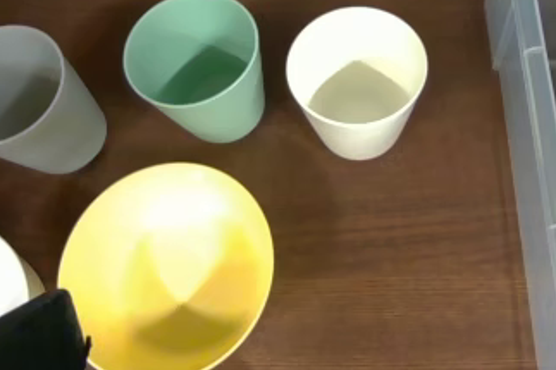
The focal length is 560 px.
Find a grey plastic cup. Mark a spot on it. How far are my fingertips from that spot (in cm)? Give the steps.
Where the fingertips would meet: pixel (349, 318), depth ~ 9.5 cm
Grey plastic cup: pixel (14, 109), depth ~ 36.0 cm
Forward = object depth - fingertip depth = 36.0 - 9.5 = 26.5 cm
Right of the fingertips ~ -22.0 cm
Down from the fingertips ~ -4.1 cm
Straight-line distance = sqrt(forward**2 + right**2 + down**2) = sqrt(26.5**2 + (-22.0)**2 + (-4.1)**2) = 34.7 cm
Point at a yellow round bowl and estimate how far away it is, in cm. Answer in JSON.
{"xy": [167, 255], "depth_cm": 35.1}
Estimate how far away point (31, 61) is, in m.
0.34
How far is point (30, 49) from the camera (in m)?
0.34
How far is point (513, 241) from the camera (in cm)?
35.1
